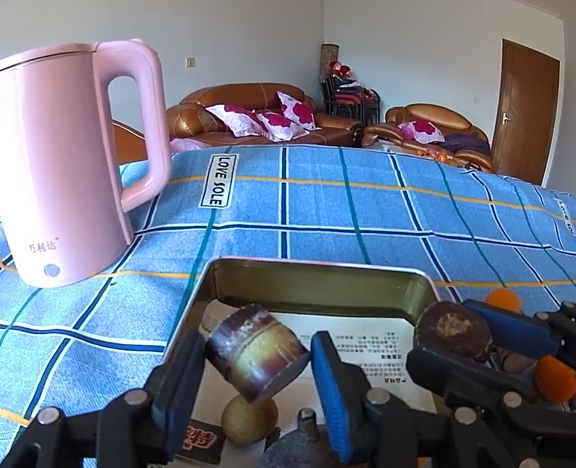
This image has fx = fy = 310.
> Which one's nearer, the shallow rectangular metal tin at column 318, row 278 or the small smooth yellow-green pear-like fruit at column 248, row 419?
small smooth yellow-green pear-like fruit
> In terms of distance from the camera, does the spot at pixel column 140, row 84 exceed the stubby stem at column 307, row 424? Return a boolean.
True
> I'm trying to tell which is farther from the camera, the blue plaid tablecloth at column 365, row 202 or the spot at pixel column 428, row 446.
blue plaid tablecloth at column 365, row 202
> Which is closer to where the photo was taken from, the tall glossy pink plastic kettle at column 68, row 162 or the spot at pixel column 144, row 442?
spot at pixel column 144, row 442
